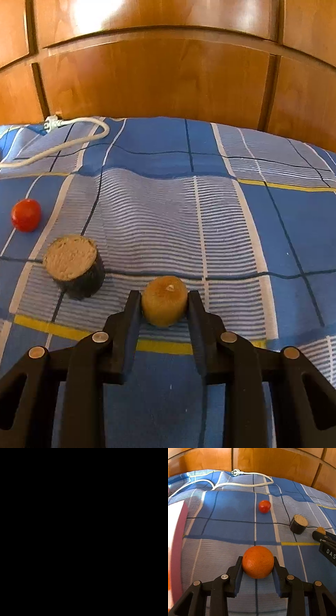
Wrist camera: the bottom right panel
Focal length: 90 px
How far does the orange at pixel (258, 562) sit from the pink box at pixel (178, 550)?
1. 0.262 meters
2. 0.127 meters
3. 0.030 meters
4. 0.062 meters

2

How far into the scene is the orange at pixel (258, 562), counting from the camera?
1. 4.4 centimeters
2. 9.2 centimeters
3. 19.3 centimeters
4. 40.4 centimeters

2

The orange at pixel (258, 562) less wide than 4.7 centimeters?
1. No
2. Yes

2

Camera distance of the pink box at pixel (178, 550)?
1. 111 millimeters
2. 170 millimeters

1

